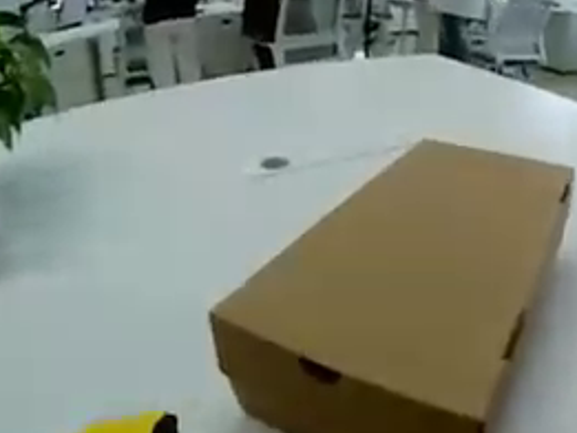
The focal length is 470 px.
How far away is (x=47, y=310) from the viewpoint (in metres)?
0.414

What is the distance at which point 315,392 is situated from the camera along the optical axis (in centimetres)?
22.7

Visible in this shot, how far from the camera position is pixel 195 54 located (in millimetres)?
2896

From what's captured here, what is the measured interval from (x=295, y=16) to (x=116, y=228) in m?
2.486

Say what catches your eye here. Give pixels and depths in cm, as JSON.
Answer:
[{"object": "shoe box", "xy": [401, 305], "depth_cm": 24.0}]

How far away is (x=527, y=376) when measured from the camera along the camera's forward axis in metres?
0.287

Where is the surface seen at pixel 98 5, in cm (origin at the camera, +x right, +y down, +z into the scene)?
(-262.5, -256.1, 522.4)

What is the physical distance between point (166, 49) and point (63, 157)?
7.359ft

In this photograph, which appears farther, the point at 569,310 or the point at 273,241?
the point at 273,241

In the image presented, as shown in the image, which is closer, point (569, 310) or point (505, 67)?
point (569, 310)

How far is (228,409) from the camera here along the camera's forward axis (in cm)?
30.4

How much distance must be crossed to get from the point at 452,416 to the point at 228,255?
12.63 inches

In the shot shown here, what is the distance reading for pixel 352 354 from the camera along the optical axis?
8.44 inches

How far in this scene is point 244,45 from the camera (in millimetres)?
3060

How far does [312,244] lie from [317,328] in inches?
3.09

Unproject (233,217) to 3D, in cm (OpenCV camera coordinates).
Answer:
(-6.3, 0.1, 53.0)

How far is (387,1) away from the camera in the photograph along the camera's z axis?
149.10 inches

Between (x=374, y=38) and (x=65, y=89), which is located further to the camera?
(x=374, y=38)
